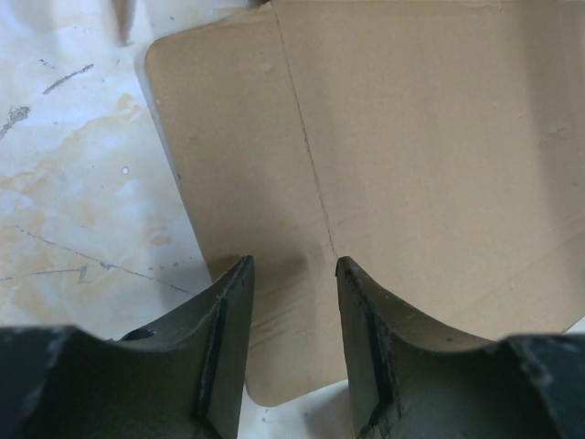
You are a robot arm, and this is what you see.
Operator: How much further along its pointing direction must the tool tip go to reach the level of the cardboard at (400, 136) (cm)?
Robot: 7.6cm.
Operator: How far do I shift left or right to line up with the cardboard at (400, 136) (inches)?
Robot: Right 2.1in.
